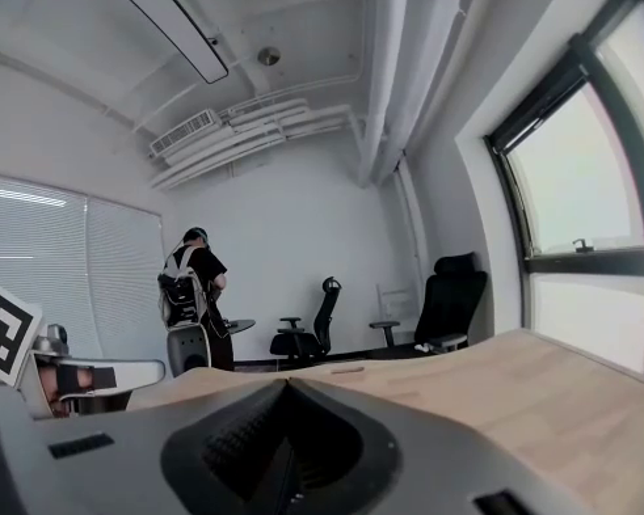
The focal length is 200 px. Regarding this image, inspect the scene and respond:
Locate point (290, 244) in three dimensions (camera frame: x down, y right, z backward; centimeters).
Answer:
(-15.9, -36.7, -233.8)

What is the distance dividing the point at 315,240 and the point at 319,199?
498 millimetres

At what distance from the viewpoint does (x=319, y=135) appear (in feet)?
8.108

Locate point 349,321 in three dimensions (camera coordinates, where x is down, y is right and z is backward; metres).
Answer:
(0.720, 0.325, -2.197)

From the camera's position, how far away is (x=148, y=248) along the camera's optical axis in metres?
1.958

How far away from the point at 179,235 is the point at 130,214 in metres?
0.804

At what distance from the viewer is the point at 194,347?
3.393 ft

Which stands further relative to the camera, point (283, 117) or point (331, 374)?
point (283, 117)

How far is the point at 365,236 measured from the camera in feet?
7.517

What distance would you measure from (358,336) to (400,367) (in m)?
1.715

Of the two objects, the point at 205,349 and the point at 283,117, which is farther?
the point at 283,117

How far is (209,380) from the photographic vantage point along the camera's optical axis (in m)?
0.584

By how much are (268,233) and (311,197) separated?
0.686 m

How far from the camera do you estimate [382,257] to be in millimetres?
2247

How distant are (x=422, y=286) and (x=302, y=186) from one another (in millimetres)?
1743

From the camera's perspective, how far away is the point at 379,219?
7.533 feet

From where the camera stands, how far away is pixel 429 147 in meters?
1.592

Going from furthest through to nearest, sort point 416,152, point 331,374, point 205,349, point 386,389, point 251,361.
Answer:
point 251,361 > point 416,152 > point 205,349 > point 331,374 > point 386,389

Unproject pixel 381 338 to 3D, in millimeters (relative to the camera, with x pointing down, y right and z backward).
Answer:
(904, 693, -2147)

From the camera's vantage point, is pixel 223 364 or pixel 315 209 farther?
pixel 315 209

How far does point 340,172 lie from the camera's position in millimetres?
2399

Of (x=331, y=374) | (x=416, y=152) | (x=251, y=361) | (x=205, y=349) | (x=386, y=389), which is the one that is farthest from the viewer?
(x=251, y=361)

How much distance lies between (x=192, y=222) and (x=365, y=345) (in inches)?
110.30
